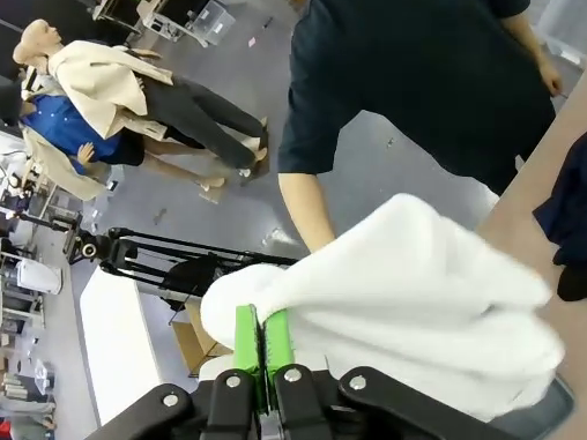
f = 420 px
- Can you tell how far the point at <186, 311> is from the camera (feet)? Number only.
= 8.0
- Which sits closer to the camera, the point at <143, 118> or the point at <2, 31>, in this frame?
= point at <143, 118>
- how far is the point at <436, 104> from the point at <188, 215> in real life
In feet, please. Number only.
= 8.9
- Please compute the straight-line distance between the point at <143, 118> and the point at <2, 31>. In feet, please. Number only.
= 16.2
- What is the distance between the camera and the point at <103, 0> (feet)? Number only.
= 15.7
